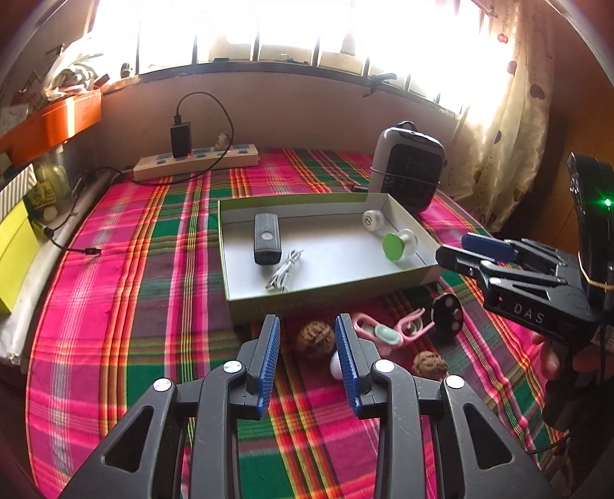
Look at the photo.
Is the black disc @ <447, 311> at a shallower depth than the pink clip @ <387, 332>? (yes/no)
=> No.
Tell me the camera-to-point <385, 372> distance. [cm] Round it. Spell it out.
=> Seven centimetres.
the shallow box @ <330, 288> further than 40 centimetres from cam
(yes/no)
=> No.
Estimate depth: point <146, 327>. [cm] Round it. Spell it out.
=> Seventeen centimetres.
